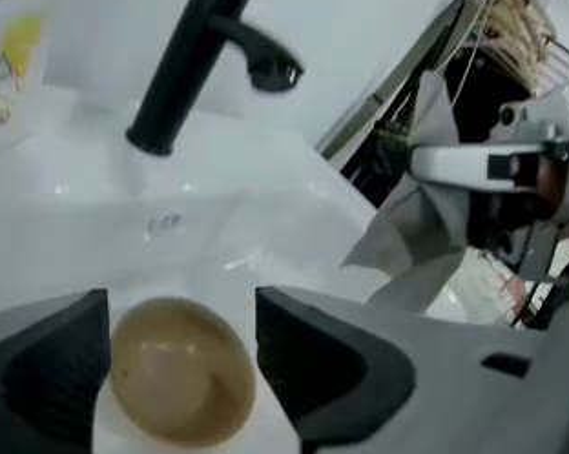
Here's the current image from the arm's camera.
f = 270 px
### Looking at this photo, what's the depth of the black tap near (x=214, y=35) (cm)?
14.8 centimetres, roughly.

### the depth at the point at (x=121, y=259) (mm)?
Maybe 201 millimetres.

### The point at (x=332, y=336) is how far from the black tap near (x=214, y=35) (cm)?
Looks like 17.7 centimetres.

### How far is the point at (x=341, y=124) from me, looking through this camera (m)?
It's roughly 0.631 metres from the lens.

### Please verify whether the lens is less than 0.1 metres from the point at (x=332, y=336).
yes

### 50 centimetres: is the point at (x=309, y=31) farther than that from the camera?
no

